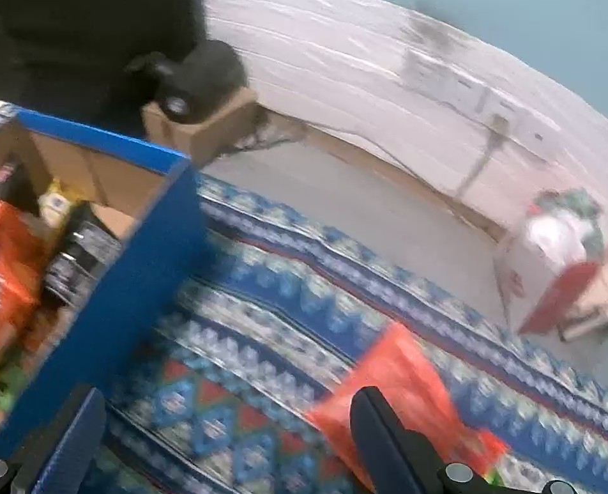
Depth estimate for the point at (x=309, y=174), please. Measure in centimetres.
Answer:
I'd say 93.2 cm.
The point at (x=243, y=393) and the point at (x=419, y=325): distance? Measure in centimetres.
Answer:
About 15.6 cm, straight-line.
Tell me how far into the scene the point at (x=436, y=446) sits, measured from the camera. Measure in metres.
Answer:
I'd estimate 0.238 m.
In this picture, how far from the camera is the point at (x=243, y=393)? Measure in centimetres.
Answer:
I'd estimate 26.6 cm.
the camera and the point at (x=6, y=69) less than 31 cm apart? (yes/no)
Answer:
No.
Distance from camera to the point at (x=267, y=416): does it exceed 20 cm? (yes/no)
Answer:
Yes.
